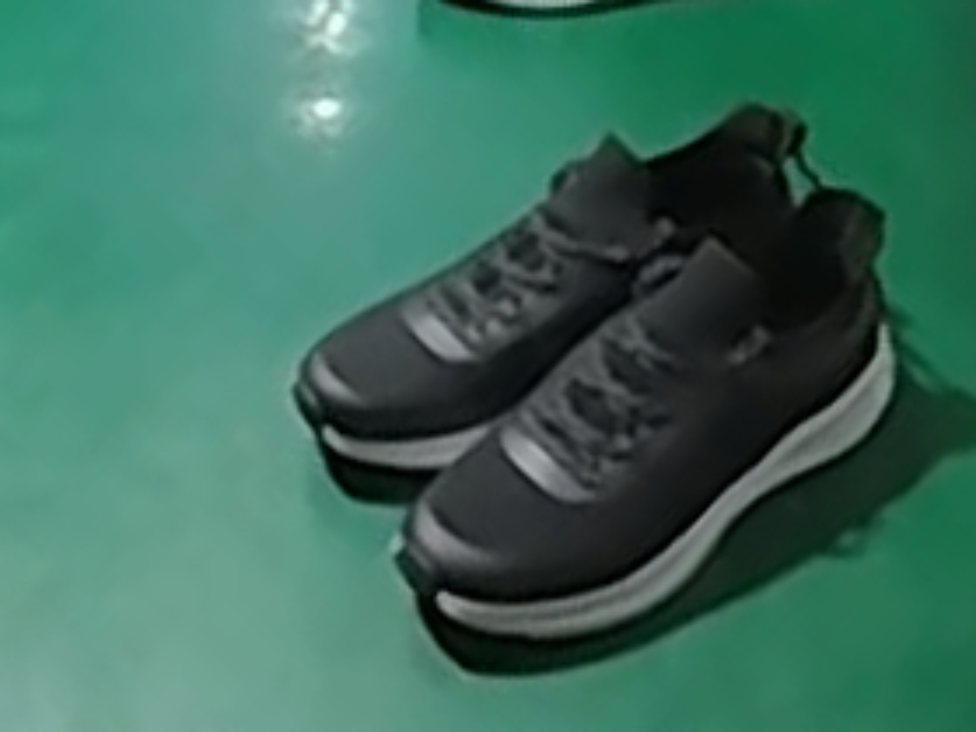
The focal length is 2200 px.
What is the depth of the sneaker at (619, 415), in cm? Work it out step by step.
Edges: (421, 599), (883, 220)
Real size parallel to the image plane ~ 29.9 cm
Size in pixels = sqrt((883 - 421)**2 + (599 - 220)**2) = 598 px
Distance from the camera = focal length * real size / size in pixels = 2200 * 29.9 / 598 = 110.0 cm
